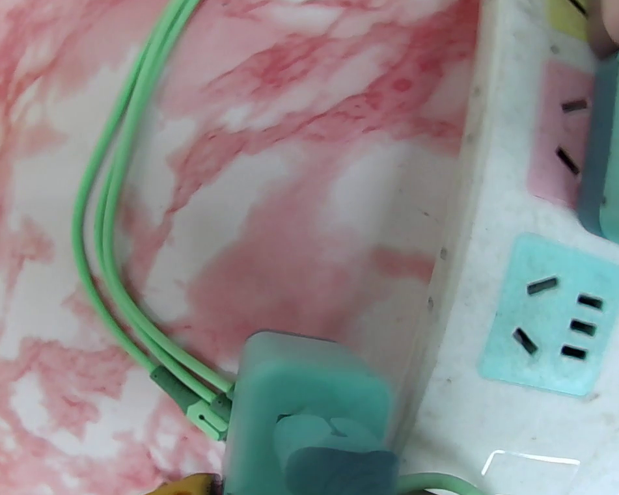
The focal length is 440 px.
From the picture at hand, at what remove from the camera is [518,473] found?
9.1 centimetres

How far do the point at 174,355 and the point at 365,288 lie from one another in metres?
0.07

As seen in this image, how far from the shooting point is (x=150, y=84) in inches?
5.11

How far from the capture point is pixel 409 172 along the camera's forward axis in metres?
0.12

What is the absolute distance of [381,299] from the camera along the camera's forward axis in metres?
0.12

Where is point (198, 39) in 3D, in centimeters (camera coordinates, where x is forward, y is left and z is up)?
(12.6, 3.4, 6.8)

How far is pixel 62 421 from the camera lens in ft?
0.50

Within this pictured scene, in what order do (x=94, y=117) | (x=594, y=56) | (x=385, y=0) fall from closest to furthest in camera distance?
(x=594, y=56)
(x=385, y=0)
(x=94, y=117)

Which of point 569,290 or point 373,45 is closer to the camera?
point 569,290

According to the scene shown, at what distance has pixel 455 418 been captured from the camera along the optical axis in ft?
0.30

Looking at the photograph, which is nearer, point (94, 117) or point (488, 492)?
point (488, 492)

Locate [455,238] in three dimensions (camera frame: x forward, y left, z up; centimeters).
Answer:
(9.4, -3.2, 0.2)

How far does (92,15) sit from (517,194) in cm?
15.4

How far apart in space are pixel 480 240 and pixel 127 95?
117 millimetres

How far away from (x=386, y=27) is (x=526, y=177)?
0.06 metres

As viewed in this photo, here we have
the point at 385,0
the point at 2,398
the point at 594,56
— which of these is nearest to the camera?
the point at 594,56

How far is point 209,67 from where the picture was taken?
0.13 metres

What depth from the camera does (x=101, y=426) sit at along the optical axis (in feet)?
0.48

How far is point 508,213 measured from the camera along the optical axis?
87mm

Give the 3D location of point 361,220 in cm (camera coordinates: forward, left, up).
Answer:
(12.4, -1.5, 0.8)

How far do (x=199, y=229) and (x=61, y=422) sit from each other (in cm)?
10.8

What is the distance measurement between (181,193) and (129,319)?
1.80 inches

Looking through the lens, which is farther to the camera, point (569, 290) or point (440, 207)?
point (440, 207)
